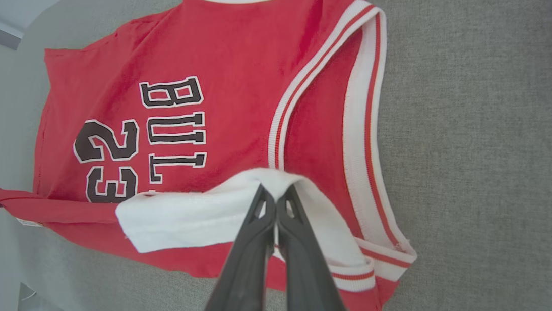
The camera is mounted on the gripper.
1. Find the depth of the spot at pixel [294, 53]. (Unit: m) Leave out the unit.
0.174
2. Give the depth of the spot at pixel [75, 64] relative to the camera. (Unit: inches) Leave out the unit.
11.3
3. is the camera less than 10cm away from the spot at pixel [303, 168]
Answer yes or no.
No.
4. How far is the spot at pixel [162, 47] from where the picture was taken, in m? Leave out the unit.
0.225
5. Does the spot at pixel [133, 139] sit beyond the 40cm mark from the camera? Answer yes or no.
No.
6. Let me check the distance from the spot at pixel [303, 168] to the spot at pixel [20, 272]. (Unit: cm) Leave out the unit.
46.6
